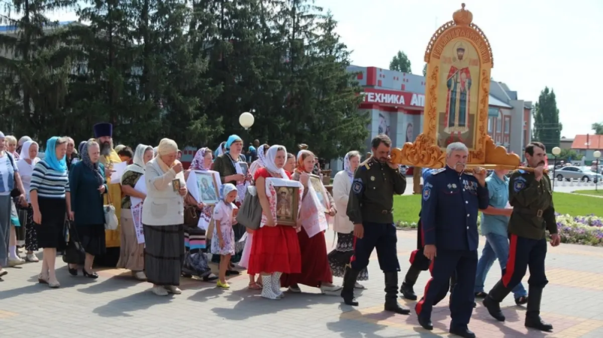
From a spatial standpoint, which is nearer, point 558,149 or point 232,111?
point 232,111

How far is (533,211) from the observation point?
736cm

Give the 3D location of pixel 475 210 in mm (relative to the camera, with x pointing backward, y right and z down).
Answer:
(-6910, 1682, 404)

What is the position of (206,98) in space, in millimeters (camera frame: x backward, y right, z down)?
(-34000, -4516, -3354)

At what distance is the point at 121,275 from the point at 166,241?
5.75 ft

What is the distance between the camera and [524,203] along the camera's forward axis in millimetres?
7336

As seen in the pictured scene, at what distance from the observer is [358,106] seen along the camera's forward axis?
45250mm

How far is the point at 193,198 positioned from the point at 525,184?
4396 mm

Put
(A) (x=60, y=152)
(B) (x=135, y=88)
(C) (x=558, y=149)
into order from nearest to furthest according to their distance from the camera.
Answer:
1. (A) (x=60, y=152)
2. (B) (x=135, y=88)
3. (C) (x=558, y=149)

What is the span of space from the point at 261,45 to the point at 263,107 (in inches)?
129

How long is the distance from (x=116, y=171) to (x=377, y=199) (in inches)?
162

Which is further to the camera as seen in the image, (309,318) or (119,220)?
(119,220)

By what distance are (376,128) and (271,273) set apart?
1843 inches

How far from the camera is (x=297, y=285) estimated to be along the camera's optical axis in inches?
358

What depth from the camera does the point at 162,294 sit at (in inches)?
335

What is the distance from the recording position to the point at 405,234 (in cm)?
1636

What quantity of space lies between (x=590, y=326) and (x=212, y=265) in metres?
5.29

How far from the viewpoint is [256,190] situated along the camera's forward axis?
340 inches

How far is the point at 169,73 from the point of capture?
3228cm

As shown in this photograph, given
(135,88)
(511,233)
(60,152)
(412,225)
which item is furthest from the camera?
(135,88)

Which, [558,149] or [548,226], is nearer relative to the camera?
[548,226]

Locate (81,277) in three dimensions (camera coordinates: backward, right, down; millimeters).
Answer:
(-9641, -2979, 1474)

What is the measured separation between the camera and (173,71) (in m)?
32.8
